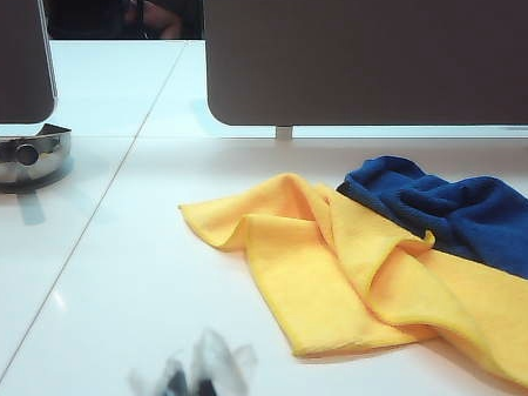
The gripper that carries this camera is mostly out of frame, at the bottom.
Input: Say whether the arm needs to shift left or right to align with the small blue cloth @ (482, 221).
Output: From what I can see, right.
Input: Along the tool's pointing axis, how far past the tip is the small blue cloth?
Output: Something like 32.1 cm.
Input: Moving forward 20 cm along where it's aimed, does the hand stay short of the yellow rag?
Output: Yes
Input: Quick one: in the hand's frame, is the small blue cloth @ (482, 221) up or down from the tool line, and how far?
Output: Shift 17.2 cm down.
